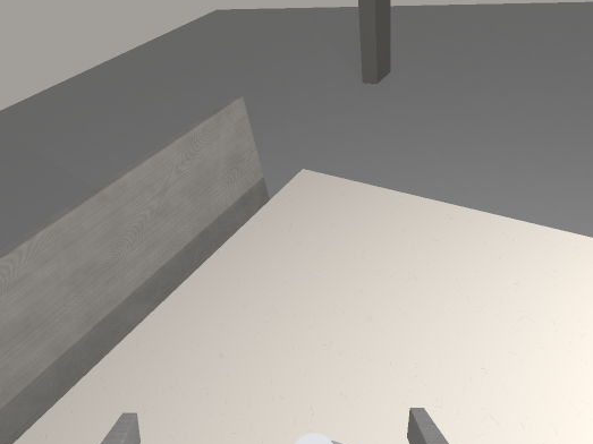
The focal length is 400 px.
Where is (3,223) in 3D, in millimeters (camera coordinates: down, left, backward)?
(10, 1678, -2248)

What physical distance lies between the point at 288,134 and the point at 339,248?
1.915 m

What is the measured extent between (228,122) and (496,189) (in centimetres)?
137.8

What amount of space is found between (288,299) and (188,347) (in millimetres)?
165

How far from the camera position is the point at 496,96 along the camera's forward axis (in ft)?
7.953

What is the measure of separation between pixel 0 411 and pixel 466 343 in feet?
2.370

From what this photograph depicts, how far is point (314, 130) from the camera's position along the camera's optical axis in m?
2.478

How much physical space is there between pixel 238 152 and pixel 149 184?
24.4 centimetres

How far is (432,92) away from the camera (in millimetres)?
2609

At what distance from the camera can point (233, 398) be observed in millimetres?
504

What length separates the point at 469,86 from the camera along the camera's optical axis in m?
2.582

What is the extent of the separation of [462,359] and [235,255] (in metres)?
0.402

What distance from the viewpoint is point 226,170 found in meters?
0.900

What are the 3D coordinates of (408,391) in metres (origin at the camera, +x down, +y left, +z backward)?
(0.206, -0.136, -0.476)

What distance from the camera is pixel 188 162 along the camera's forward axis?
2.646 feet

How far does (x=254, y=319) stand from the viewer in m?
0.595

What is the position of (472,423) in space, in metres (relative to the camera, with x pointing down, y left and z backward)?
(0.226, -0.197, -0.438)

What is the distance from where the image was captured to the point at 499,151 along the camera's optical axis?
78.67 inches
